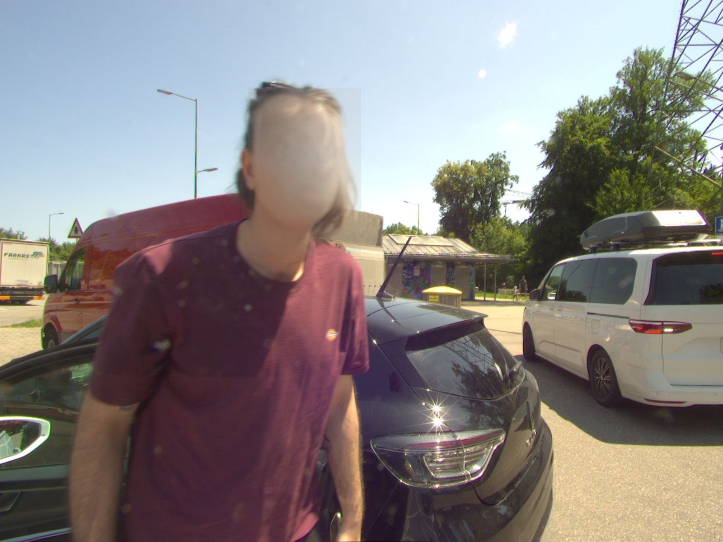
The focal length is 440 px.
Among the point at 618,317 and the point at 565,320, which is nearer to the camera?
the point at 618,317

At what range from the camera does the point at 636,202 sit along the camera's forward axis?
1207 inches

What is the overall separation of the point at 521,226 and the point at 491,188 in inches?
349

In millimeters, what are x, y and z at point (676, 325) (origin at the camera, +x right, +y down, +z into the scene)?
(3154, 523, 4266)

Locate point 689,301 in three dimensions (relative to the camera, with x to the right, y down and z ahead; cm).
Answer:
(334, 30, 433)

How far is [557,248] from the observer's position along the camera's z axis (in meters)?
50.3

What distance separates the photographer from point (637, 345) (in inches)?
178

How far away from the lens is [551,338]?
6953 millimetres

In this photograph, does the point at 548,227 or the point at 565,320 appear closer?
the point at 565,320

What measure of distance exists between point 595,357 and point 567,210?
4997 cm

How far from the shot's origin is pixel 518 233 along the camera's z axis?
65739 millimetres

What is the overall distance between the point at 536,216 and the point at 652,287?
175 ft

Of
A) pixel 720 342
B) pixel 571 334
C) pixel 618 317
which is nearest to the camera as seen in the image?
pixel 720 342

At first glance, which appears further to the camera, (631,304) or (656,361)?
(631,304)

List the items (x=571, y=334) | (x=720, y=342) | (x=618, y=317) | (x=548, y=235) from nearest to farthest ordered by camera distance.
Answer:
(x=720, y=342), (x=618, y=317), (x=571, y=334), (x=548, y=235)

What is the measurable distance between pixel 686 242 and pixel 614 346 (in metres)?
1.59

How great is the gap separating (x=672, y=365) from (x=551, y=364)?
12.6 ft

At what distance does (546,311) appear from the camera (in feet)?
24.0

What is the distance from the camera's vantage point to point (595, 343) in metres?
5.38

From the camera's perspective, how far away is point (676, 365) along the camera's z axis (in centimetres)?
426

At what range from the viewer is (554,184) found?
4827cm

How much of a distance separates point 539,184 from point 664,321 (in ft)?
181

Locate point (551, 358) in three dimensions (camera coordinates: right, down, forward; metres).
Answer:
(3.11, 1.37, 7.07)
